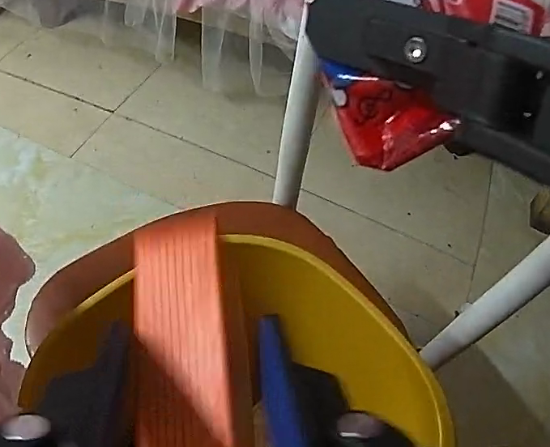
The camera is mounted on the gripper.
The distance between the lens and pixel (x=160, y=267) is 11.7 centimetres.
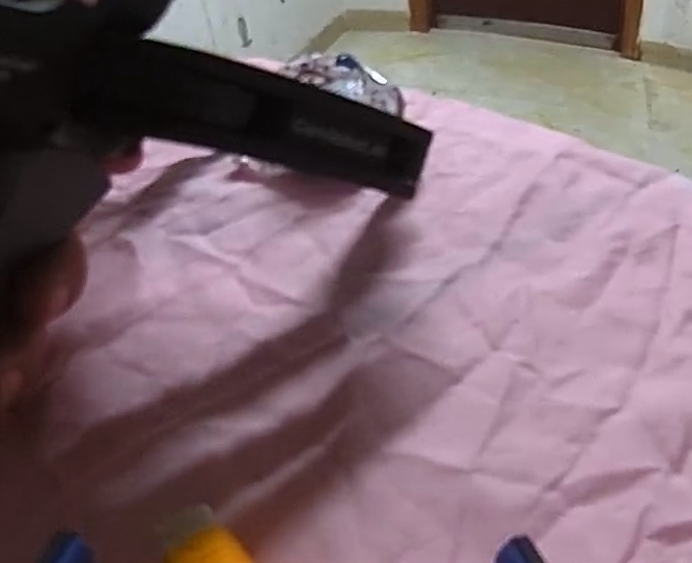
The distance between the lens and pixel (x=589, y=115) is 186.3 centimetres.
